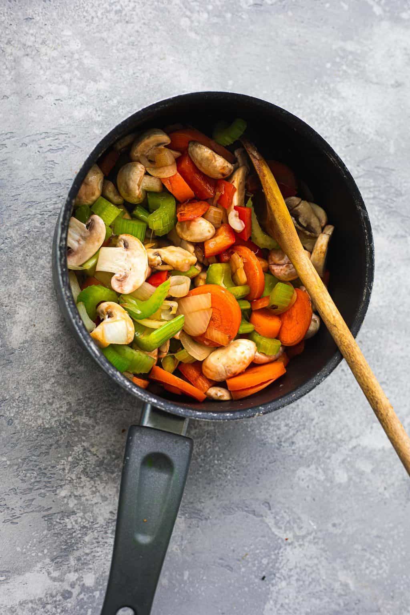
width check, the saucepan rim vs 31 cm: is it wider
Nope.

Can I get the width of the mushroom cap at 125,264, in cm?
3.8 cm.

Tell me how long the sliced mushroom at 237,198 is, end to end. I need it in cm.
4.3 cm.

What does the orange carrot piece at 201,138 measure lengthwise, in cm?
4.6 cm.

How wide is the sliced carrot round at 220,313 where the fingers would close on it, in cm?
3.9 cm.

